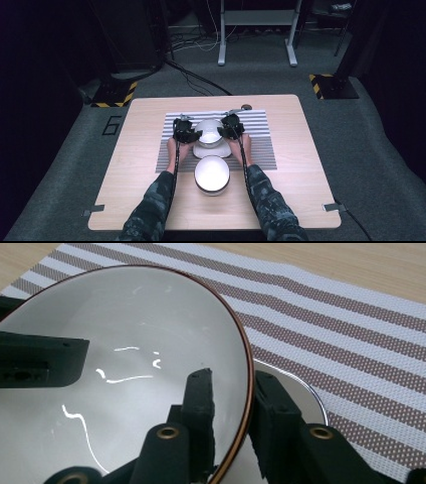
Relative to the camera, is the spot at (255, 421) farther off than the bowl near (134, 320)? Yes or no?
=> No
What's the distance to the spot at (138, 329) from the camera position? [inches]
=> 5.1 inches
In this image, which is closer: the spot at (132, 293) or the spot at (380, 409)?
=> The spot at (132, 293)
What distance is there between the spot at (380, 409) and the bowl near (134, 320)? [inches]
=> 5.5 inches
